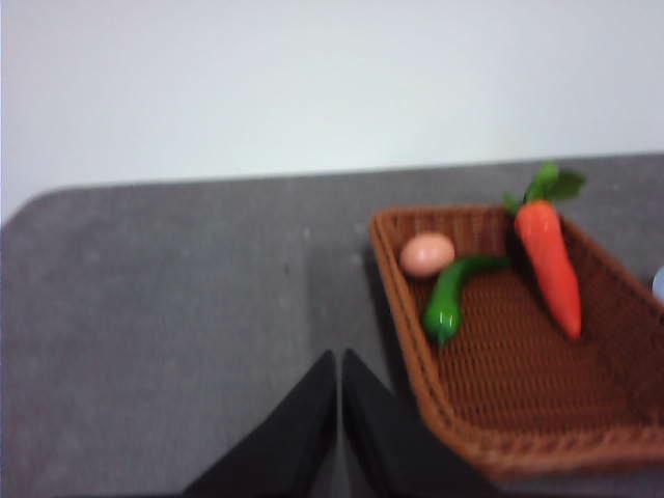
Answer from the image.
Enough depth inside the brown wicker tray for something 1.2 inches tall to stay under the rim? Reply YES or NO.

YES.

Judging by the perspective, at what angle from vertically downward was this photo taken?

61 degrees.

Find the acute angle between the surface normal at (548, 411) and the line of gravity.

3 degrees.

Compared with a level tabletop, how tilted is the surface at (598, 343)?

60 degrees.

